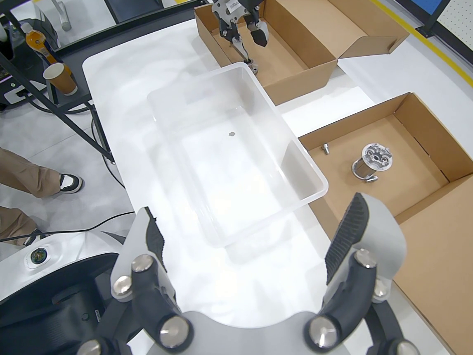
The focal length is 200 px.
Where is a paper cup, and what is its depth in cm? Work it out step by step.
Pixel: (61, 77)
Opposite edges: (54, 87), (70, 71)
Apparent span = √((70 - 54)² + (87 - 71)²) = 23 px
Physical span ≈ 7.6 cm
Depth = focal length × physical span / apparent span = 200 × 7.6 / 23 = 66.1 cm
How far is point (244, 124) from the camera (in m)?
0.433
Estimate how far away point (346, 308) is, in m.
0.062
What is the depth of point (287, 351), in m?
0.053
